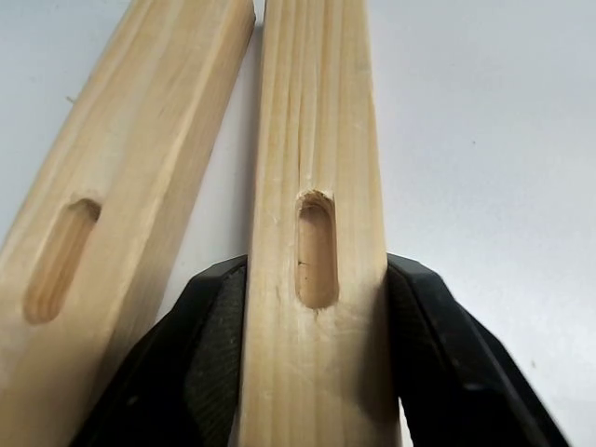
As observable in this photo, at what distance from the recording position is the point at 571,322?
10.4 cm

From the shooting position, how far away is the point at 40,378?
0.231ft

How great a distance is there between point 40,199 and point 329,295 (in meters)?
0.100

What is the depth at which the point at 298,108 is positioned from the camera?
0.101 metres

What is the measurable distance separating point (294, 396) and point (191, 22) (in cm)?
15.3

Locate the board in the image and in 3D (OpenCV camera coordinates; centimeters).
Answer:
[317,168], at (0.3, -2.4, 9.2)

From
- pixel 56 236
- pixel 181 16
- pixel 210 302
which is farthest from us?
pixel 181 16

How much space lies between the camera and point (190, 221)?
0.120 meters

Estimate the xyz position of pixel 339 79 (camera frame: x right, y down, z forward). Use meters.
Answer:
(0.012, -0.061, 0.107)

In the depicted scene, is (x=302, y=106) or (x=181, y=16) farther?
(x=181, y=16)

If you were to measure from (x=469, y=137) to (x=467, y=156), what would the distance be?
0.011 metres

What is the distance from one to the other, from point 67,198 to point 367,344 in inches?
4.08

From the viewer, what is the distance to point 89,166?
0.325 ft

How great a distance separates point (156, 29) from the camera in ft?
0.404

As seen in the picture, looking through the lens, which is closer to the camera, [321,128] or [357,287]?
[357,287]

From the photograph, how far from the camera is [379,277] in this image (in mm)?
78

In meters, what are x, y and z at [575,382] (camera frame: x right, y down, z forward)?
(0.093, 0.049, 0.097)

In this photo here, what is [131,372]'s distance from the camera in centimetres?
5.5
